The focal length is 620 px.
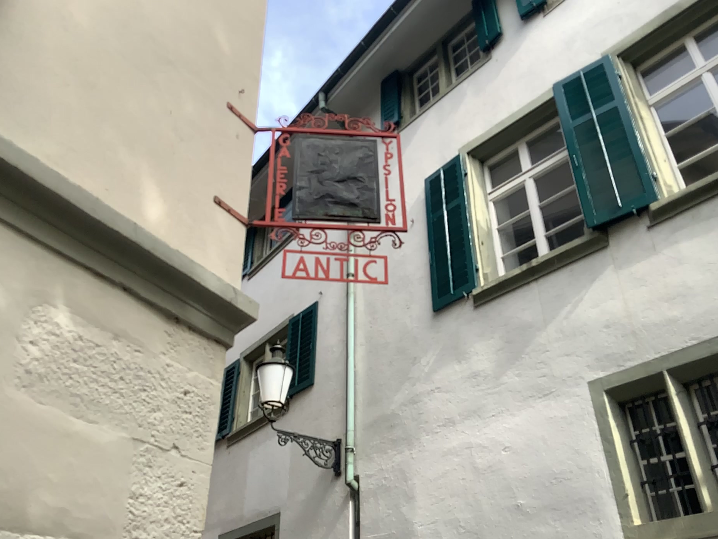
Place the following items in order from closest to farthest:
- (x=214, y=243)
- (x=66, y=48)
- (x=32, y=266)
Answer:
(x=32, y=266), (x=66, y=48), (x=214, y=243)

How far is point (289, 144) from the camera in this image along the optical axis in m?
2.91

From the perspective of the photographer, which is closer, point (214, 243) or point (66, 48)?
point (66, 48)

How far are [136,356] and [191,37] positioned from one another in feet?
5.01

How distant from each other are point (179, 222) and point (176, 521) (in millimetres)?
1031

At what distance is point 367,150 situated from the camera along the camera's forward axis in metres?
2.89

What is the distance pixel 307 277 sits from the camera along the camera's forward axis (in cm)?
256

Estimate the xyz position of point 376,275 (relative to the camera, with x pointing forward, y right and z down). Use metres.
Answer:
(2.62, 0.07, 0.02)

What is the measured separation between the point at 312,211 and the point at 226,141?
50cm

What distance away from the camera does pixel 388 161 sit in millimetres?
2870

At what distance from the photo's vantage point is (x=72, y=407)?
66.4 inches

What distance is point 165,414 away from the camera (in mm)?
1965

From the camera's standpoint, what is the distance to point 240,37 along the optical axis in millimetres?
3079

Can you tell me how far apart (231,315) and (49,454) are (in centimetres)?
87

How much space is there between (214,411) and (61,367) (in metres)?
0.61

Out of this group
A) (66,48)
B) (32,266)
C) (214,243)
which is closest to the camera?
(32,266)

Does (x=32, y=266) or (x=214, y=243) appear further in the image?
(x=214, y=243)

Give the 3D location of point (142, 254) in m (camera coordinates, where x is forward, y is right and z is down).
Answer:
(2.01, -0.71, -0.05)

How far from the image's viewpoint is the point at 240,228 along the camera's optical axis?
2614 millimetres

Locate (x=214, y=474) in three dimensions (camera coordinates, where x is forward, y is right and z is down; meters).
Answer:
(2.15, -0.51, 0.72)

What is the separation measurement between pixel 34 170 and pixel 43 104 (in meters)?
0.33

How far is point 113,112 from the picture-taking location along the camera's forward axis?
7.14 feet
